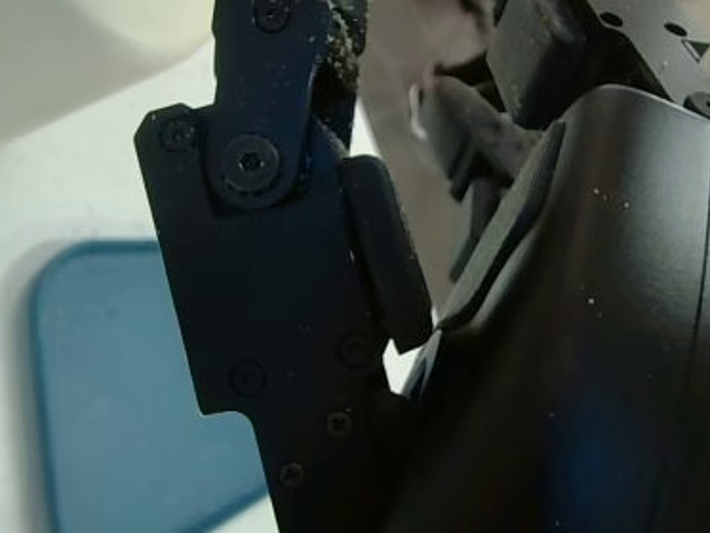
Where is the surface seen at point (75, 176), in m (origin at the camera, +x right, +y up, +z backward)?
(-0.142, 0.047, -0.307)

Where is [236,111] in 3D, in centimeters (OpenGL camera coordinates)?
(-1.6, 2.1, -7.7)

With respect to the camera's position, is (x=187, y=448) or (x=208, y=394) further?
(x=187, y=448)

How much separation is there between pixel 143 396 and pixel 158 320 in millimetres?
41

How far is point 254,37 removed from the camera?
7.7 cm

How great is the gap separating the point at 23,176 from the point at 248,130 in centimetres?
25.2

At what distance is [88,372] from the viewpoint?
0.293 m

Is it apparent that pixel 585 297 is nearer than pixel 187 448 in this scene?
Yes

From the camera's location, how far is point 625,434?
0.062 meters

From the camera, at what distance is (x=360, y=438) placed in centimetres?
7.8

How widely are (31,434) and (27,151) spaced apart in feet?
0.427

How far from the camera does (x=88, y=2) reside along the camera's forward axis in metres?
0.139

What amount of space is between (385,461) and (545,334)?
28 mm

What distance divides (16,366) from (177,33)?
18.1 cm

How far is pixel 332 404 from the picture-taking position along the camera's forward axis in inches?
3.07

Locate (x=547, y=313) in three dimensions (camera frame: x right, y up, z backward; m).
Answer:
(0.022, -0.005, -0.066)

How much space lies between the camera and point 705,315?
0.065 metres

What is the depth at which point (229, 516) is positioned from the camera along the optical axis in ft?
1.158

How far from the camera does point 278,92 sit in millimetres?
77

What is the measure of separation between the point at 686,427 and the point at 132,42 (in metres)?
0.148
